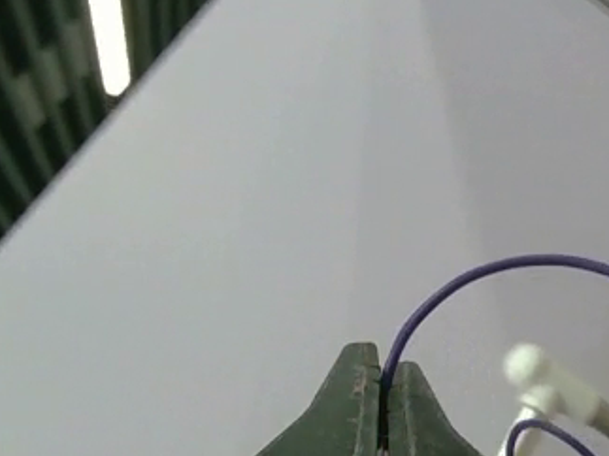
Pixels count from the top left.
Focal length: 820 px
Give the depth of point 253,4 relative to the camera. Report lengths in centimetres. approximately 79.0 centimetres
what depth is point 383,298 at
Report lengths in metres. approximately 0.728 metres
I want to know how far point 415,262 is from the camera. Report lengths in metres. approximately 0.742 metres
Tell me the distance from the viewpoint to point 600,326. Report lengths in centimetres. approximately 75.1 centimetres
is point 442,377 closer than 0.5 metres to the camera no
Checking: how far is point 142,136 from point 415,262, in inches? approximately 10.5 inches
